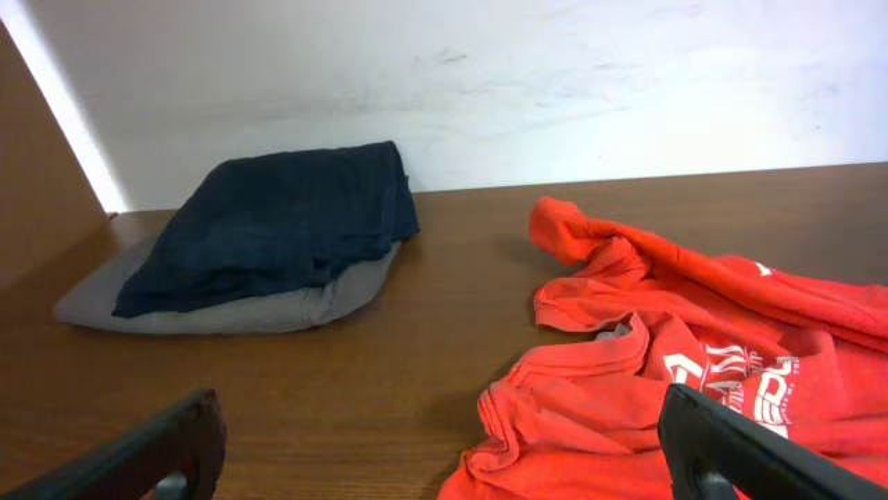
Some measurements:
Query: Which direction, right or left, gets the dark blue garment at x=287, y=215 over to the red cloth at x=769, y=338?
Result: right
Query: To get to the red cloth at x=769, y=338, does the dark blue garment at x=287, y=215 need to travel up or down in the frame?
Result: down
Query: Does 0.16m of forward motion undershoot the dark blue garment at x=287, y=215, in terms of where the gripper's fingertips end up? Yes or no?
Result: Yes.
